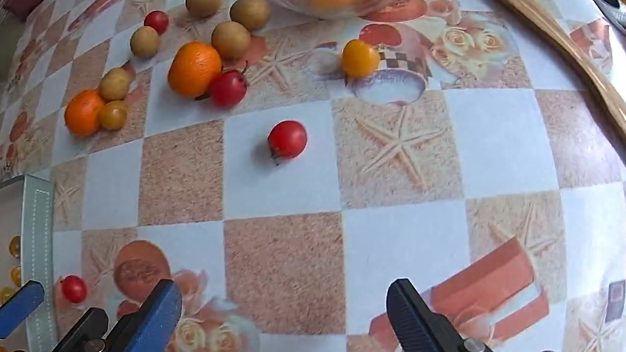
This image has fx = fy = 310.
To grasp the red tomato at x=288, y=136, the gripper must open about 0.020m.
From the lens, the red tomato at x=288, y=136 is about 0.152m away.
